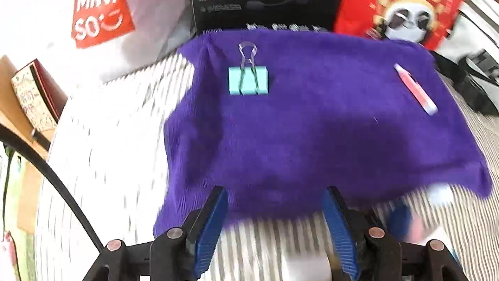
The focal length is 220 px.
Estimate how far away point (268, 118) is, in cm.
21.6
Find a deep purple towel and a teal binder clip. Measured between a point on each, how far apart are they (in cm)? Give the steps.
Deep purple towel: at (338, 119), depth ≈ 22.3 cm
Teal binder clip: at (242, 82), depth ≈ 22.6 cm
Difference in the image plane ≈ 11.0 cm
Depth difference = 22.6 - 22.3 = 0.3 cm
Straight-line distance = √(difference in the image plane² + depth difference²) = √(11.0² + 0.3²) = 11.0 cm
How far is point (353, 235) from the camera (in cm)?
7.3
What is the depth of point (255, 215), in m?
0.167
